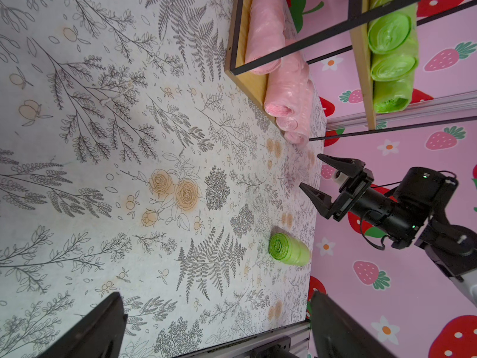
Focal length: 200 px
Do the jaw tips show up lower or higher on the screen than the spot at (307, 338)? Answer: higher
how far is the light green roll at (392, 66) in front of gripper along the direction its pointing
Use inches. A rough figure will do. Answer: 10 in
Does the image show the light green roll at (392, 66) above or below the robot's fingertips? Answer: above
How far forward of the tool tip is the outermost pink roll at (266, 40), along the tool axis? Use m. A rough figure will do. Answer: 0.30 m
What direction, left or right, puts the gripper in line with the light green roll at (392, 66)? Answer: right
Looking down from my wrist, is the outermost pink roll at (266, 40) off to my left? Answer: no
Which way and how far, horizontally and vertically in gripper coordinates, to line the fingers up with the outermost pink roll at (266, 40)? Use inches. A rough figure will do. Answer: right by 3 in, up by 5 in
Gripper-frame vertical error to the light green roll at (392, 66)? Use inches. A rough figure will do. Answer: up by 4 in
